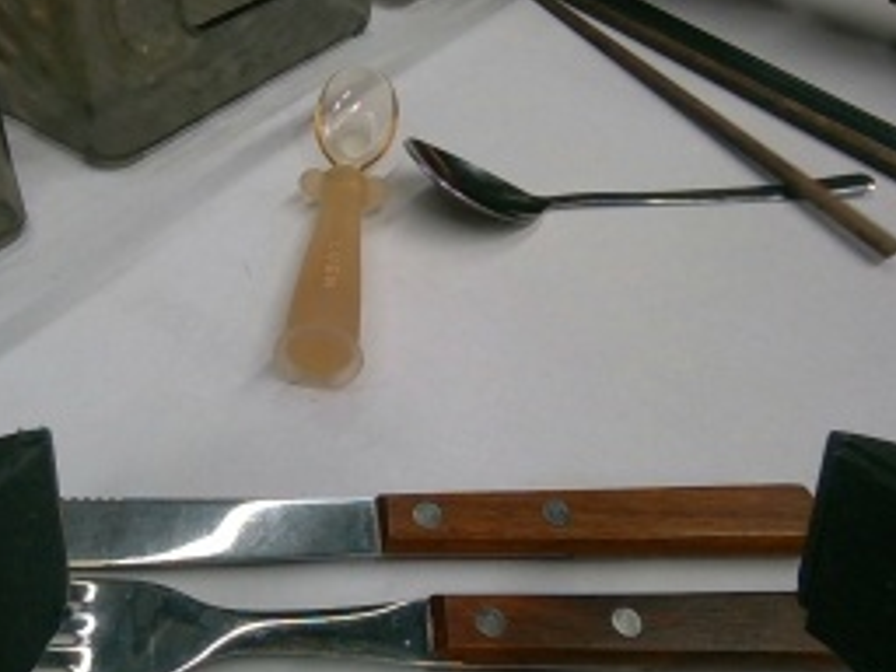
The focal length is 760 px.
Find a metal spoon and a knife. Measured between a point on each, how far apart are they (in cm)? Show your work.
Metal spoon: pixel (460, 176), depth ≈ 23.3 cm
Knife: pixel (736, 519), depth ≈ 16.3 cm
Difference across the image ≈ 10.8 cm
Depth difference = 23.3 - 16.3 = 7.0 cm
Straight-line distance = √(difference across the image² + depth difference²) = √(10.8² + 7.0²) = 12.9 cm
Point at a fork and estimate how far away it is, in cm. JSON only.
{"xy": [138, 635], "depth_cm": 14.0}
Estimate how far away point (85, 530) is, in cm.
15.4
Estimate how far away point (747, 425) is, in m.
0.197
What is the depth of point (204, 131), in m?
0.253
